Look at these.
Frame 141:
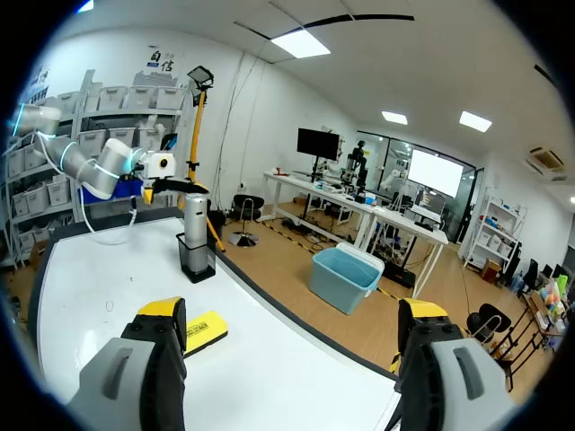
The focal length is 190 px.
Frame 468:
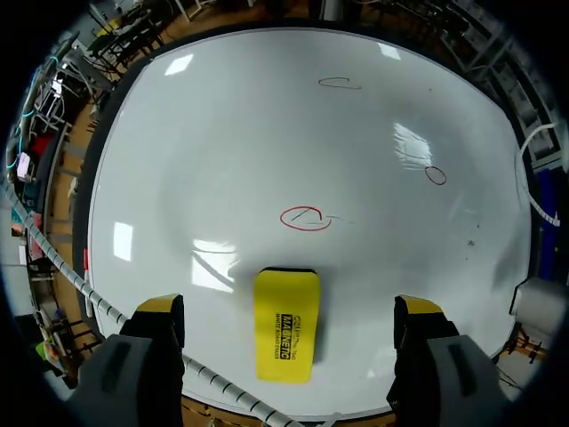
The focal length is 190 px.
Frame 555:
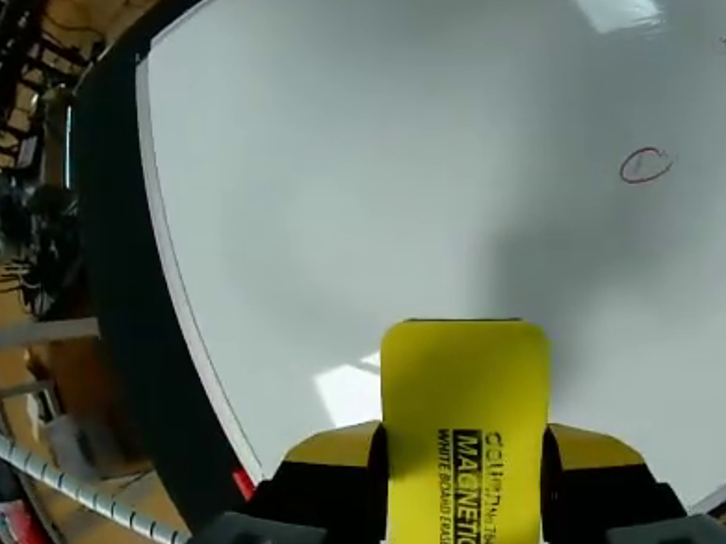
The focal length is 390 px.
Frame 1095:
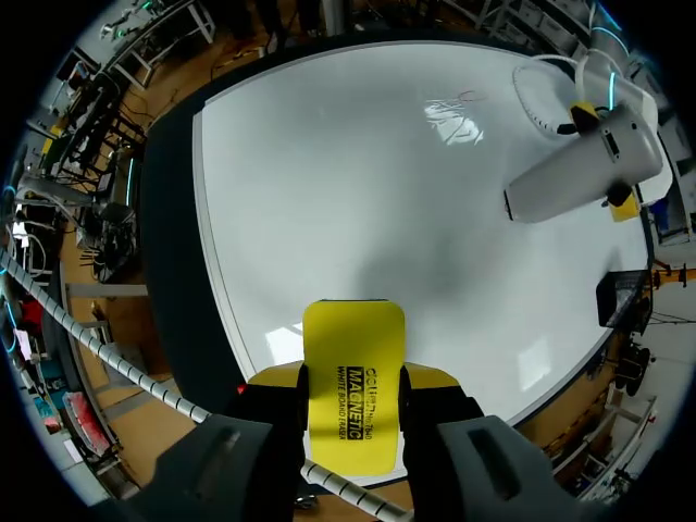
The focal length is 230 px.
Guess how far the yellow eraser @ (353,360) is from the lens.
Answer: 0.098 metres
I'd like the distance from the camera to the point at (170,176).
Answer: 0.225 metres
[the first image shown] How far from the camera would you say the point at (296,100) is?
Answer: 3.127 metres
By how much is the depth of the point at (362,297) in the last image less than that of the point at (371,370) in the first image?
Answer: 0.036 metres
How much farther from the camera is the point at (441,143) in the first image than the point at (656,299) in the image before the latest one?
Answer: 3.578 metres
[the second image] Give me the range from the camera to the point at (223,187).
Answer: 0.166 metres
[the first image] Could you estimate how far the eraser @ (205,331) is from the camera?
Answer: 0.249 metres
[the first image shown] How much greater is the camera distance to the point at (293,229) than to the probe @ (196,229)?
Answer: 2.453 metres
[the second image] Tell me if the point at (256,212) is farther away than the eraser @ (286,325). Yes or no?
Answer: Yes
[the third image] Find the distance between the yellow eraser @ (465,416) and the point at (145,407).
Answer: 0.329 metres
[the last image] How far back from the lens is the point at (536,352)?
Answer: 0.196 metres
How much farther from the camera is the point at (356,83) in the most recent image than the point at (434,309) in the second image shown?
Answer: 0.161 metres
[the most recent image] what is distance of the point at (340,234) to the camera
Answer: 0.211 metres
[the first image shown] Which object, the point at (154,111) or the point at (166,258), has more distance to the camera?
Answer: The point at (154,111)
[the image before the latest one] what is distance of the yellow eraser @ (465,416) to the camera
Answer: 0.092 metres
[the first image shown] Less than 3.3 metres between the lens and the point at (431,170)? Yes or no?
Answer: Yes
